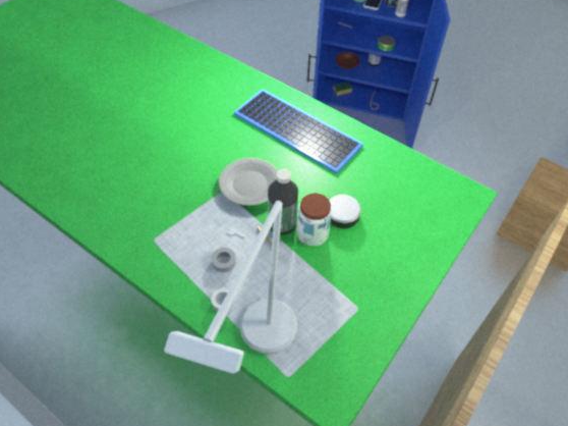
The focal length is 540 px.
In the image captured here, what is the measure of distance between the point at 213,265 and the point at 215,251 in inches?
1.34

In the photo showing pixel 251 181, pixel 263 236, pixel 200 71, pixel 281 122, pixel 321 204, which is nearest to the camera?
pixel 263 236

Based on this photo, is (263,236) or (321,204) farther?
(321,204)

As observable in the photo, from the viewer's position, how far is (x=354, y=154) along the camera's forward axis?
1442mm

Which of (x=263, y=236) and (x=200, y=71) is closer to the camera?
(x=263, y=236)

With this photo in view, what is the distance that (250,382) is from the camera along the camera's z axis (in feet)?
6.680

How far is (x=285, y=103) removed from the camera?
154.3 centimetres

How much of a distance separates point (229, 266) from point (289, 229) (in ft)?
0.560

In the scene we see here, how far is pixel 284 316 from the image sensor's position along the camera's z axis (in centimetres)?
114.5

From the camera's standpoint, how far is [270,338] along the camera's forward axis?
111.5 centimetres

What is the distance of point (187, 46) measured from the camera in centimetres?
172.1

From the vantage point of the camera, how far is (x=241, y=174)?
139.5cm

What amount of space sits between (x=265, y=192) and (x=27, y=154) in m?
0.645

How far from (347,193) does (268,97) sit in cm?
40.1

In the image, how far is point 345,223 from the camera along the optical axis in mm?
1281

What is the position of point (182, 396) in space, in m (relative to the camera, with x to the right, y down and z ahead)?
(-0.371, 0.673, 2.002)

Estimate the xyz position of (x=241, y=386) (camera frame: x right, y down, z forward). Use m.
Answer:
(-0.157, 0.646, 2.027)
